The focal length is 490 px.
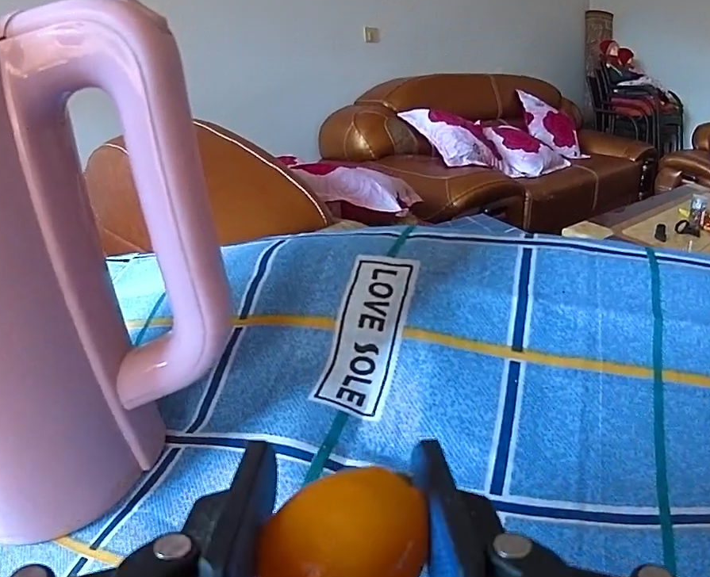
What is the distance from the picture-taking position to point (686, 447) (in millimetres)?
187

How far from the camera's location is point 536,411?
0.709 feet

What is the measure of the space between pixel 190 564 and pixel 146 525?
0.436 ft

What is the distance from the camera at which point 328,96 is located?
2.37m

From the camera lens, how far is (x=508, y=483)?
193mm

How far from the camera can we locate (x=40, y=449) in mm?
162

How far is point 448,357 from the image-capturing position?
23.7 cm

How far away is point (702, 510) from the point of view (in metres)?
0.16

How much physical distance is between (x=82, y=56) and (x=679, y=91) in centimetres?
440.9

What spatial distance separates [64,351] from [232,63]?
2184mm

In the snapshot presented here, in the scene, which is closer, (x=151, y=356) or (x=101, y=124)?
(x=151, y=356)

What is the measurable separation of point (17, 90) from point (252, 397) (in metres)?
0.18

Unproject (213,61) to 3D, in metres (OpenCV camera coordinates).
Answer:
(-0.628, -1.038, 1.961)

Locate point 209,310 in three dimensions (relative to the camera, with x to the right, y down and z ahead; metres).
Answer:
(-0.055, 0.008, 0.179)

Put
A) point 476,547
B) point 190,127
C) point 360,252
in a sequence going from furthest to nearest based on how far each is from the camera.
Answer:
point 360,252 > point 190,127 > point 476,547

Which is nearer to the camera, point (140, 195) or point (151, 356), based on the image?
point (140, 195)

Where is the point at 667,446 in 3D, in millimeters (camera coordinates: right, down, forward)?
(152, 73, 190)

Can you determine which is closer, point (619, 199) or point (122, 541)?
point (122, 541)

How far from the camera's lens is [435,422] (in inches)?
8.53

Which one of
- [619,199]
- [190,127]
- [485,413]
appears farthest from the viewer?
[619,199]

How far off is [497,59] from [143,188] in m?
3.40

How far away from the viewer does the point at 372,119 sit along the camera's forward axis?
7.347 ft

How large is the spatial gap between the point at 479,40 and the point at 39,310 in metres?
3.30
